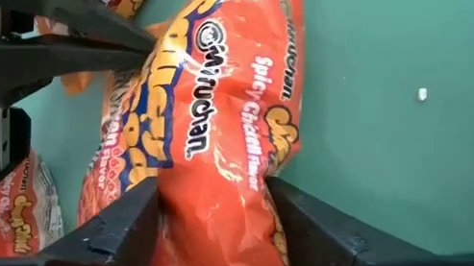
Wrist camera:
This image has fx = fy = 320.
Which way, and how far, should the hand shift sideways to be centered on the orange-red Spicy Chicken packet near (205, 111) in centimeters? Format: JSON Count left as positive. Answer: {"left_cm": 0.6}
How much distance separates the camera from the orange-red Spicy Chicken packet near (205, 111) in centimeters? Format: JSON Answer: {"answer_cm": 9.1}
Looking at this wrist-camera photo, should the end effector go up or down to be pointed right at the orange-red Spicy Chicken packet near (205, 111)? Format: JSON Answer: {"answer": "up"}
